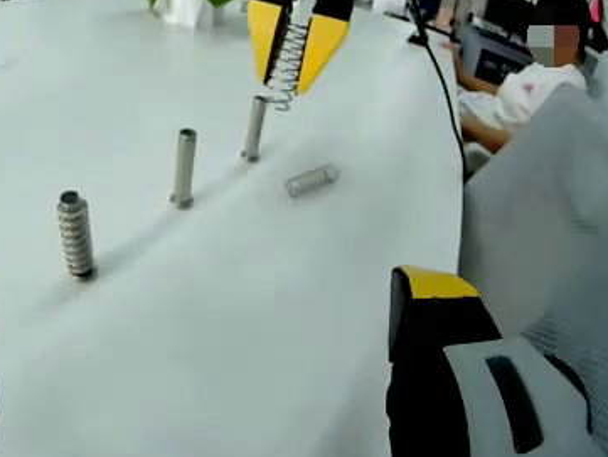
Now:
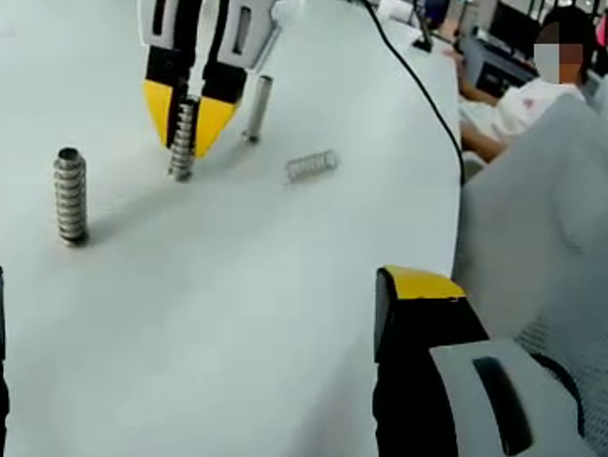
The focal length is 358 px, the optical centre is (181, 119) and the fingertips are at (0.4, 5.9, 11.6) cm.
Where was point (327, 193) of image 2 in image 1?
[329, 205]
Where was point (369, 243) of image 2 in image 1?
[373, 252]
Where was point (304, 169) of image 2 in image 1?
[304, 185]
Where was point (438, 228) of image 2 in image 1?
[441, 230]
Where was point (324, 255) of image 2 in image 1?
[329, 269]
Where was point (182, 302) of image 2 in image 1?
[191, 327]
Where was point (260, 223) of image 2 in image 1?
[263, 243]
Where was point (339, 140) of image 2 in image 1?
[339, 152]
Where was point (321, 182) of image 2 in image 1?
[322, 196]
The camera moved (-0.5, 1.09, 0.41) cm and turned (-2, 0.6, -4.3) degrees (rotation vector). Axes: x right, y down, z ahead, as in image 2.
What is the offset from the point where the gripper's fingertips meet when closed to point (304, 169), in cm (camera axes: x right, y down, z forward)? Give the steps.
Match in image 1: (304, 185)
Lens distortion: too large to triangulate
Depth ≈ 26.5 cm
Right of the camera ≈ 9.6 cm
Down from the camera ≈ 3.9 cm
From the fingertips = (right, down, depth) − fingertips = (9.6, 3.9, 26.5) − (0.4, 5.9, 11.6) = (9.2, -2.0, 14.9) cm
Between the fingers? no
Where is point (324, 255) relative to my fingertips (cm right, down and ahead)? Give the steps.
Match in image 1: (329, 269)
Lens distortion: too large to triangulate
Depth ≈ 19.7 cm
Right of the camera ≈ 8.8 cm
Down from the camera ≈ 8.4 cm
From the fingertips = (right, down, depth) − fingertips = (8.8, 8.4, 19.7) − (0.4, 5.9, 11.6) = (8.4, 2.5, 8.1) cm
Between the fingers? no
